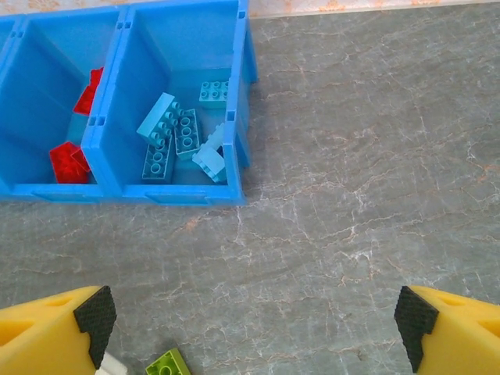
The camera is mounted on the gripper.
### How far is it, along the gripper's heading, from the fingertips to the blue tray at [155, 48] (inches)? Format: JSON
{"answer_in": 15.5}

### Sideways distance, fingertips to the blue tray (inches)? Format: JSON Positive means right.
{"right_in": -5.4}

